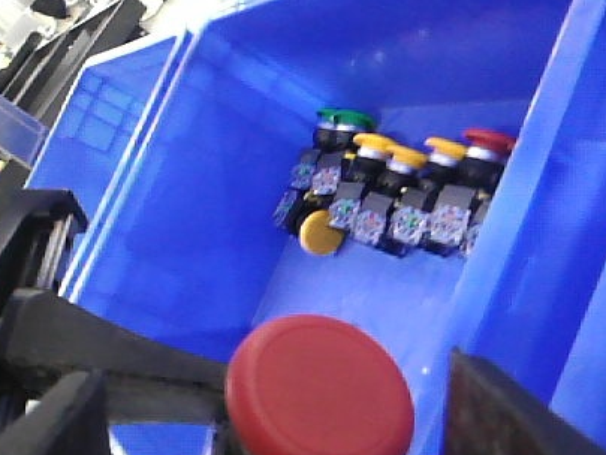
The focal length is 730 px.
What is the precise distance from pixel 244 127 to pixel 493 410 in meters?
0.549

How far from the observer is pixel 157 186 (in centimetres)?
59.7

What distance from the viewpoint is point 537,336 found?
0.231 meters

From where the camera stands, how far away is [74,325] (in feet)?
0.618

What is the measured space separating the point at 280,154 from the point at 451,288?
0.239 metres

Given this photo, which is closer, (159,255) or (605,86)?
(605,86)

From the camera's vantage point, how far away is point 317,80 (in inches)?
24.86

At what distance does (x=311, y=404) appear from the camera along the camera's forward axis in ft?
0.459

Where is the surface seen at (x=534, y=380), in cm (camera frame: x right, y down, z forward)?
(7.2, 4.7, 23.2)

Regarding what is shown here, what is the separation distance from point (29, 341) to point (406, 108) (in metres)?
0.461

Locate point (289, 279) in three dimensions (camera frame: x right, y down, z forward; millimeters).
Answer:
(-12, 44, 621)

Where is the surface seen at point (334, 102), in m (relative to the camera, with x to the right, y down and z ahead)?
(0.028, -0.112, 0.658)

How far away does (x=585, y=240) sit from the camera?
9.21 inches

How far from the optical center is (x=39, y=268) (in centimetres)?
19.8

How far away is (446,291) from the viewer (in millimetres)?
466

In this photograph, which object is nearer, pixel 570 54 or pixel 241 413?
pixel 241 413

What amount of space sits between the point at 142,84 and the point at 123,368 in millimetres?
795

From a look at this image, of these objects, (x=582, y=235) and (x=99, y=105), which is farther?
(x=99, y=105)

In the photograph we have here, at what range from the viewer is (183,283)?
614 millimetres

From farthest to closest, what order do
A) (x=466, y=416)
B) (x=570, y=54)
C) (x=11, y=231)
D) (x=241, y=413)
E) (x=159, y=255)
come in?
(x=159, y=255), (x=570, y=54), (x=11, y=231), (x=241, y=413), (x=466, y=416)

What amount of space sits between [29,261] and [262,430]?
0.313ft

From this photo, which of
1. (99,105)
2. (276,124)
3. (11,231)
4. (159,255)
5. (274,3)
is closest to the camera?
(11,231)

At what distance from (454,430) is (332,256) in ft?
1.553
